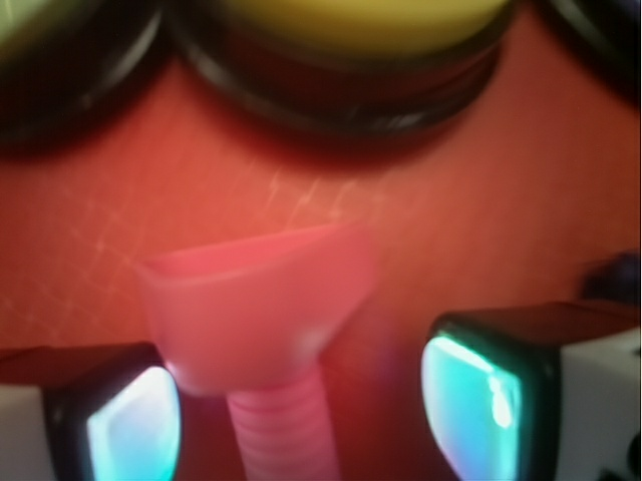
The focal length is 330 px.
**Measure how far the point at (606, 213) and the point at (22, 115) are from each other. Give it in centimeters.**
15.7cm.

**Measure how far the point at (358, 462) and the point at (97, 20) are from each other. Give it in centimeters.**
12.3cm.

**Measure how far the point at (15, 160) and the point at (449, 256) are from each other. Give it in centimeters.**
12.1cm.

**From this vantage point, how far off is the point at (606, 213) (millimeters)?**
85mm.

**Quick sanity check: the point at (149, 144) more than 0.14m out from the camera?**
No.

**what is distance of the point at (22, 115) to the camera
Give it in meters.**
0.076m.

